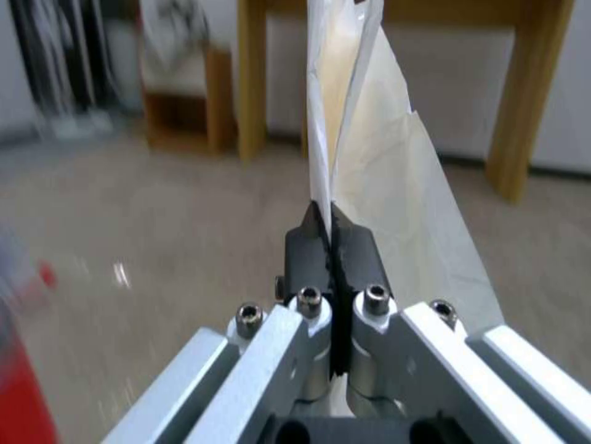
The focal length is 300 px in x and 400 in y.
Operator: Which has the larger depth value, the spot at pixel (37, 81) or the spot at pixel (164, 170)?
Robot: The spot at pixel (37, 81).
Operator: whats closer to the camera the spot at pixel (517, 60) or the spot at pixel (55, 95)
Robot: The spot at pixel (517, 60).
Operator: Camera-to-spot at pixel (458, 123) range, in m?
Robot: 1.75 m.
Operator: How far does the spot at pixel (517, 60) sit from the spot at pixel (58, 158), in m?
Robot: 2.40 m.
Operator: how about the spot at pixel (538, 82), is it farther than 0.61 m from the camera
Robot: Yes.
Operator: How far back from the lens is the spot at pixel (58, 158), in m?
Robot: 1.62 m.
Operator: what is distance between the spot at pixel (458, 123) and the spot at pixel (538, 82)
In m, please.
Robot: 0.49 m.
